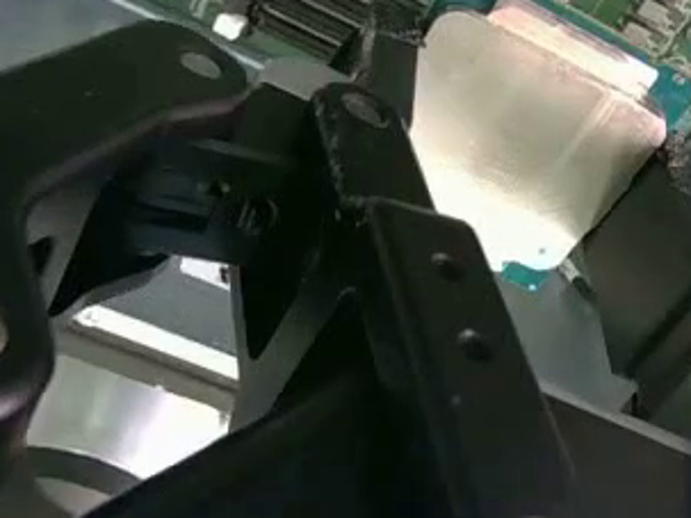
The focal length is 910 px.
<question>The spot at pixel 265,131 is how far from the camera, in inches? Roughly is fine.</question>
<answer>4</answer>
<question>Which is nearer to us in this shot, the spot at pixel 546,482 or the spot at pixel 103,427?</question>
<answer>spot at pixel 546,482</answer>
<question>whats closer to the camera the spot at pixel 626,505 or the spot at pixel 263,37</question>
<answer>spot at pixel 626,505</answer>
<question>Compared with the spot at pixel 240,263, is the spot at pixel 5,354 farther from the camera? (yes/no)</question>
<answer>no</answer>
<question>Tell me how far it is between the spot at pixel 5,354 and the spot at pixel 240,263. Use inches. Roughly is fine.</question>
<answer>2</answer>
